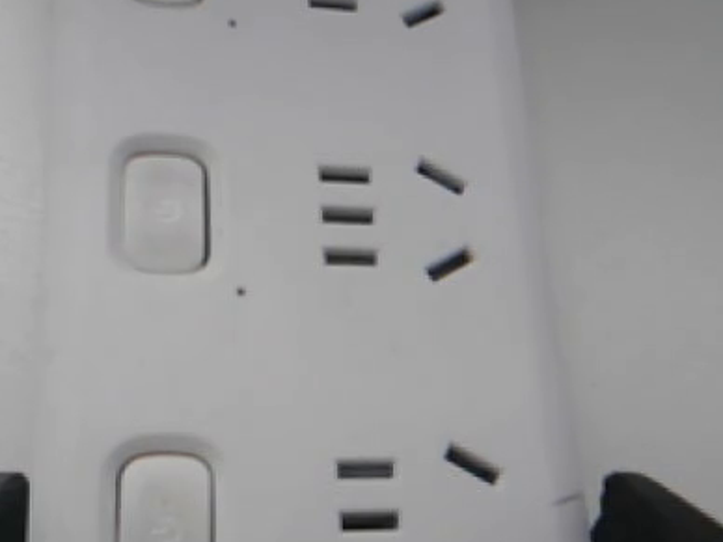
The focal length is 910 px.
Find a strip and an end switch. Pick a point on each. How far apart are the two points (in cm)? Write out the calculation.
Strip: pixel (313, 356), depth ≈ 11.7 cm
End switch: pixel (164, 528), depth ≈ 10.8 cm
Difference across the image ≈ 2.6 cm
Depth difference = 11.7 - 10.8 = 0.9 cm
Distance = √(difference across the image² + depth difference²) = √(2.6² + 0.9²) = 2.8 cm
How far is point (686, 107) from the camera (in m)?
0.176
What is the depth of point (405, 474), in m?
0.114
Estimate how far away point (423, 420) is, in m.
0.117
